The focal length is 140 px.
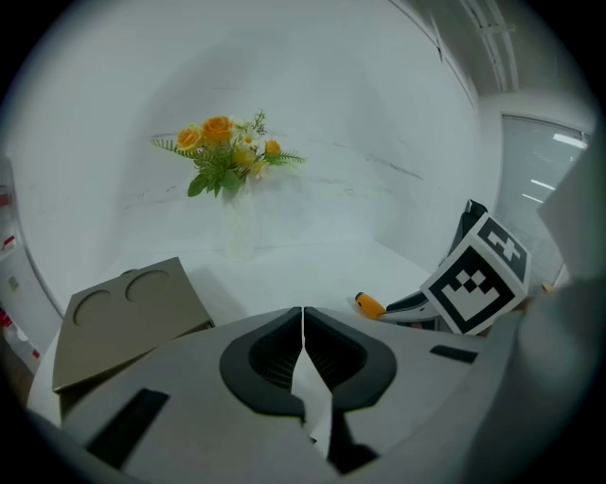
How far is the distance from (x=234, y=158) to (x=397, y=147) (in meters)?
0.557

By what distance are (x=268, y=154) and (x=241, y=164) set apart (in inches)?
2.49

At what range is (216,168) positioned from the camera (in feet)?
0.623

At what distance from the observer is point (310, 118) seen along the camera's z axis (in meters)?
0.300

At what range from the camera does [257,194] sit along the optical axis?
33.9 centimetres

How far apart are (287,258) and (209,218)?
0.222 m

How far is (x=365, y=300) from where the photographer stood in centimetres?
22.1

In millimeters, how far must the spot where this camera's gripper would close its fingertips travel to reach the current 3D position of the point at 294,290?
163

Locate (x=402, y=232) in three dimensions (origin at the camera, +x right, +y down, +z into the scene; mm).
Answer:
(497, -45, 623)

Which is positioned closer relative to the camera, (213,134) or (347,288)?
(213,134)

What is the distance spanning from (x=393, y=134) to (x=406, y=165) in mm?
146

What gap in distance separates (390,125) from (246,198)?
1.780 feet

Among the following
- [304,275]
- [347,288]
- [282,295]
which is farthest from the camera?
[304,275]

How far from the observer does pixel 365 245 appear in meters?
0.488

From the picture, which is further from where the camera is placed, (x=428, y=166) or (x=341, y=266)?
(x=428, y=166)

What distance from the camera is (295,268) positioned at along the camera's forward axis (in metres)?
0.329

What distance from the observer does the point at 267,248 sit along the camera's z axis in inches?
15.93

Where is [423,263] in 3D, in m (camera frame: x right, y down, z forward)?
(0.940, 0.173, 0.909)

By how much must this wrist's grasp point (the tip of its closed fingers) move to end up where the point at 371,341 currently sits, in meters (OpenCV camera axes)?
(0.027, -0.002, -0.051)

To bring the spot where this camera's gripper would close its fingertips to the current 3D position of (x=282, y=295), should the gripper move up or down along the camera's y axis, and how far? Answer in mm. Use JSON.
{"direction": "down", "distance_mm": 47}

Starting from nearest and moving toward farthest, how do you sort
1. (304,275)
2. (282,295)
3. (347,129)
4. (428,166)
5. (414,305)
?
(414,305)
(282,295)
(304,275)
(347,129)
(428,166)

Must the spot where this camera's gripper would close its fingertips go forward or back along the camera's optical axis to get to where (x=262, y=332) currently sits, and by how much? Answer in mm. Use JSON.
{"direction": "back", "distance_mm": 39}

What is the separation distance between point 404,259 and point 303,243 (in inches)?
13.70

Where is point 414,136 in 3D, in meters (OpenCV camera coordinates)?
(0.466, -0.437, 0.424)

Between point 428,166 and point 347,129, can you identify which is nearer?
point 347,129

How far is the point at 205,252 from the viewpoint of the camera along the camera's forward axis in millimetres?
337

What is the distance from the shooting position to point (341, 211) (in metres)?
0.445
